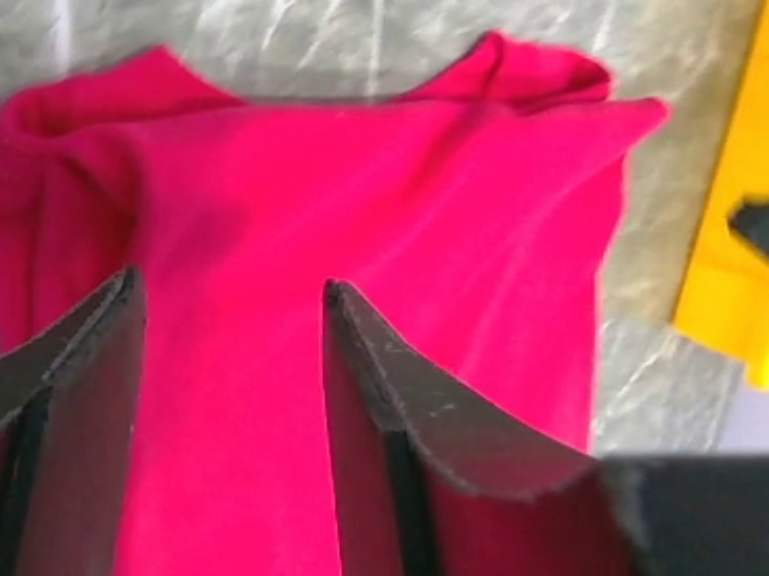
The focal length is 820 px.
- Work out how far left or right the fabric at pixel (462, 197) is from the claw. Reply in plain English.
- Maybe 0.066m right.
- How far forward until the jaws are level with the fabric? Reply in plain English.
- Roughly 0.082m ahead of the tips.
